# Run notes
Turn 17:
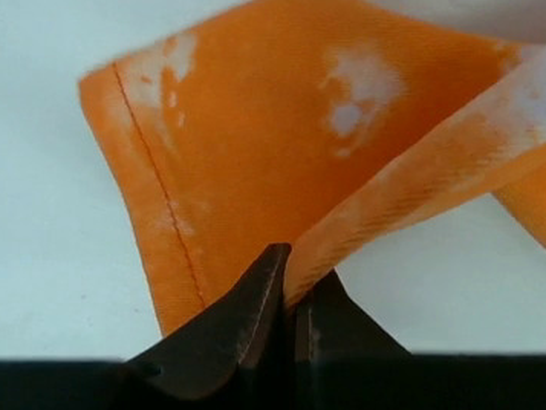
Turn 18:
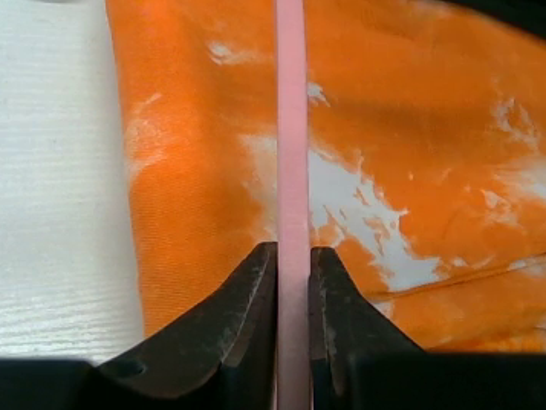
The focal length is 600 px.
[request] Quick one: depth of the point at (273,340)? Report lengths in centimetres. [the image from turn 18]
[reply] Approximately 11.9 cm
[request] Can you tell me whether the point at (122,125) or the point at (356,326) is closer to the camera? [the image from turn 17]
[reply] The point at (356,326)
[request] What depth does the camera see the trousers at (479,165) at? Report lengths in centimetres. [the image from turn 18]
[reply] Approximately 29.9 cm
